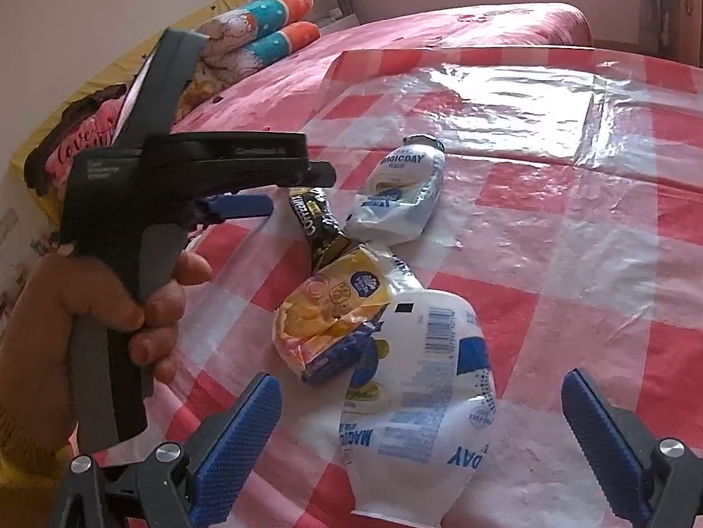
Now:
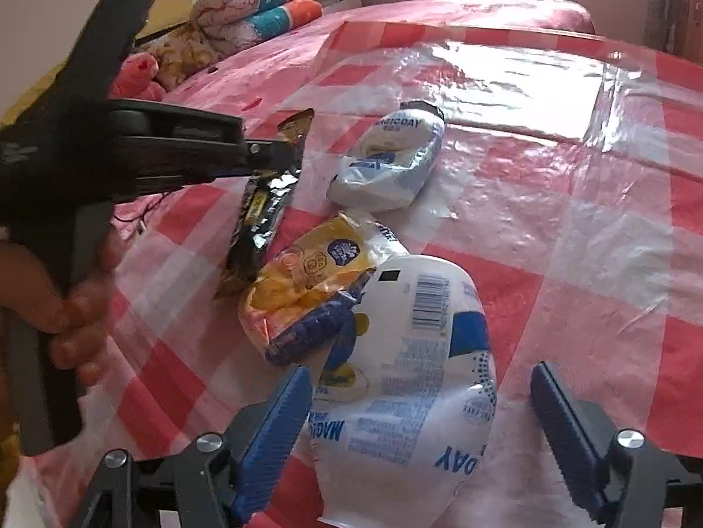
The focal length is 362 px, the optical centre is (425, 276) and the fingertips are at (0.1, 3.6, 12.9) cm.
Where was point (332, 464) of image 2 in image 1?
[364, 466]
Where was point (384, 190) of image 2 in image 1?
[395, 226]
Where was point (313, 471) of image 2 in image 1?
[346, 472]
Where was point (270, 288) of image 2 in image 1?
[300, 314]
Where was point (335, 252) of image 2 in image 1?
[358, 284]
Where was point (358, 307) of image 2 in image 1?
[378, 334]
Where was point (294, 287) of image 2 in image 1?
[323, 315]
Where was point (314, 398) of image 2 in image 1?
[342, 411]
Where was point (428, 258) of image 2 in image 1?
[437, 292]
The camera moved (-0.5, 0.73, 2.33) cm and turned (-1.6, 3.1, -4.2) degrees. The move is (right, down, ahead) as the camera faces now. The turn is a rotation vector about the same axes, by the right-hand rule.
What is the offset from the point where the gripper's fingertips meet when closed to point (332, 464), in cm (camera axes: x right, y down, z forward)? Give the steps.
Same point in image 1: (364, 466)
Lens distortion: large, but it has little effect on this depth
Without the rotation = (364, 466) rotated by (1.6, -3.1, 4.2) degrees = (331, 450)
Parallax in y = 450 - 464 = -14 px
Pixels from centre = 450 - 276 = 174 px
Depth = (focal length × move down - pixels from centre × move ahead) / parallax = (362 × 0.73 - 174 × 2.33) / (-14) = (264.26 - 405.42) / (-14) = -141.16 / (-14) = 10.1 cm
Right of the camera ≈ -2.9 cm
Down from the camera ≈ 6.0 cm
From the fingertips = (right, down, depth) - fingertips = (-2.9, 6.0, 10.1) - (0.1, 3.6, 12.9) = (-3.0, 2.4, -2.8) cm
Between the fingers? maybe
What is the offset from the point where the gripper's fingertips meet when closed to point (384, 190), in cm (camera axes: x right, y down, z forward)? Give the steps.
Same point in image 1: (395, 226)
Lens distortion: small
Without the rotation = (395, 226) rotated by (1.6, -3.1, 4.2) degrees = (379, 213)
Parallax in y = 213 - 190 = 23 px
Pixels from centre = 213 - 276 = -63 px
Depth = (focal length × move down - pixels from centre × move ahead) / parallax = (362 × 0.73 - (-63) × 2.33) / 23 = (264.26 - (-146.79)) / 23 = 411.05 / 23 = 17.9 cm
Right of the camera = (x - centre x) × depth / focal length = (384 - 425) × 17.9 / 362 = -2.0 cm
Down from the camera = (y - centre y) × depth / focal length = (190 - 276) × 17.9 / 362 = -4.3 cm
From the fingertips = (right, down, depth) - fingertips = (-2.0, -4.3, 17.9) - (0.1, 3.6, 12.9) = (-2.1, -7.9, 5.0) cm
Between the fingers? no
